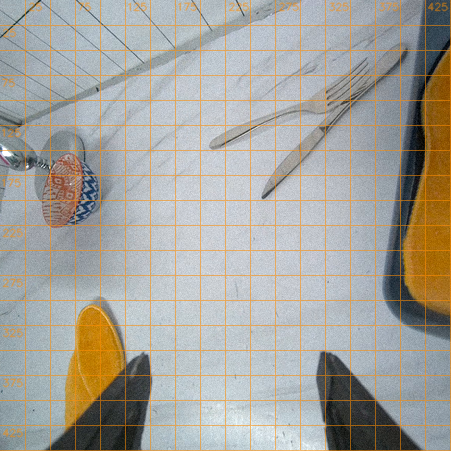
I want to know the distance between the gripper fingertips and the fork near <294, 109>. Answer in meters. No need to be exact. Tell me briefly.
Measured from the fingertips, the fork near <294, 109> is 0.27 m away.
